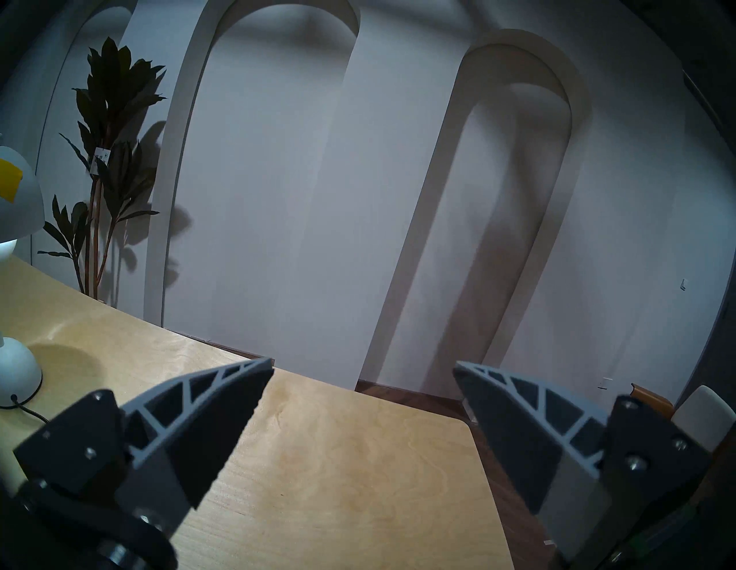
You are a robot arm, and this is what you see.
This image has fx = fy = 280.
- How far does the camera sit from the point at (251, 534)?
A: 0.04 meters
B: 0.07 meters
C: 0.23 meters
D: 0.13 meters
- C
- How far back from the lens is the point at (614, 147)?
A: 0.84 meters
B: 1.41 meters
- B
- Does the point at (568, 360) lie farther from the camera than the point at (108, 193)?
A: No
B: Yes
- B
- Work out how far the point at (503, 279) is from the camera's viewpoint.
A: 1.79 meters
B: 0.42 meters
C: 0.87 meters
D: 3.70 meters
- A
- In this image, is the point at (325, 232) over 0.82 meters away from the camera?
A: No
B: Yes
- B
